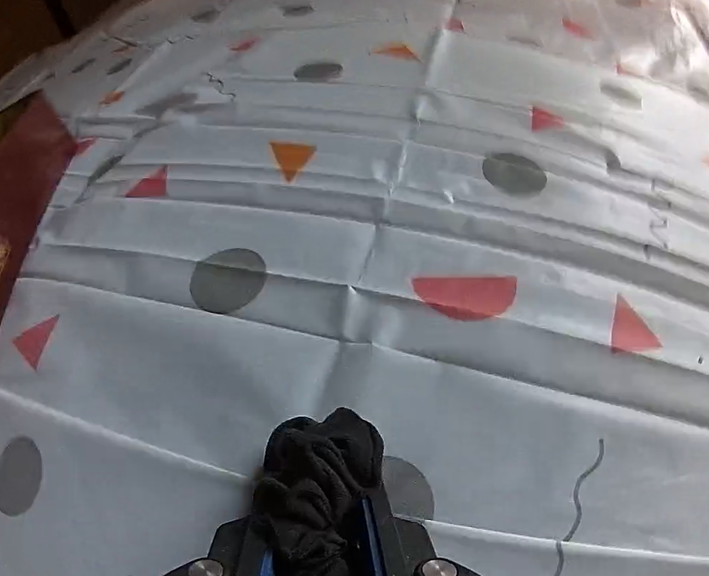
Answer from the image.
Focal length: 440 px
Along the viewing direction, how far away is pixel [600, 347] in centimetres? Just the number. 13.8
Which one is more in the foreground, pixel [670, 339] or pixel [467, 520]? pixel [467, 520]
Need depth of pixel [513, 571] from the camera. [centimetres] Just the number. 9.9
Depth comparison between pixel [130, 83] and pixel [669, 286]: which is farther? pixel [130, 83]
